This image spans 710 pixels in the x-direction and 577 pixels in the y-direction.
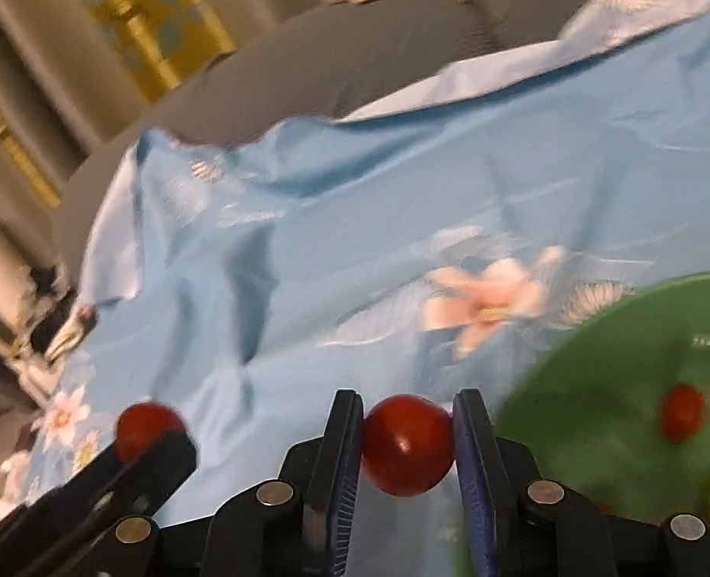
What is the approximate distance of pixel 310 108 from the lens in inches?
21.59

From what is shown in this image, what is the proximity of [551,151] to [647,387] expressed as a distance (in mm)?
272

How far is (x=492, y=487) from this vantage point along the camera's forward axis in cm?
7.8

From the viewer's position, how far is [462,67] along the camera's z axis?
49.2 centimetres

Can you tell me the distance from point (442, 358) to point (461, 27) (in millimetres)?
423

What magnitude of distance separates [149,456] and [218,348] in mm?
263

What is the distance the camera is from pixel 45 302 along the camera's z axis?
72.2 centimetres

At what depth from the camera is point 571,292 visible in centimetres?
27.8

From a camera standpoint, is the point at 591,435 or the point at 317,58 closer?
the point at 591,435

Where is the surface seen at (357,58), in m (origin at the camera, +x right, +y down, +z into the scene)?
(-0.003, -0.279, 0.531)

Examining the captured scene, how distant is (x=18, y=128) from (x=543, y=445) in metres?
1.215

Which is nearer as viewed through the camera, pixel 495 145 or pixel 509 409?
pixel 509 409

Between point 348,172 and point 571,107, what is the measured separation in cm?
27.1

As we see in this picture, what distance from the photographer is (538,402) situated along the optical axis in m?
0.191

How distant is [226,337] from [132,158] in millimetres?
348

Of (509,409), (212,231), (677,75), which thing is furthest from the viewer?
(212,231)

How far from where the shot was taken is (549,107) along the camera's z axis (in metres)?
0.458

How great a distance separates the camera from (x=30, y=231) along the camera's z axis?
1.118 meters

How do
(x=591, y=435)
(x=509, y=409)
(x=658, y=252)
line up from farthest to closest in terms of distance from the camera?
(x=658, y=252)
(x=591, y=435)
(x=509, y=409)

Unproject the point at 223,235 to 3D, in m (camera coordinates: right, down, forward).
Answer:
(-0.170, -0.068, 0.595)

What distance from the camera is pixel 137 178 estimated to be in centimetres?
60.0

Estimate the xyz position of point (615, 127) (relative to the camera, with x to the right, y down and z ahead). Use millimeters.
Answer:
(218, -138, 344)

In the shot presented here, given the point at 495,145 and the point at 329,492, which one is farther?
the point at 495,145
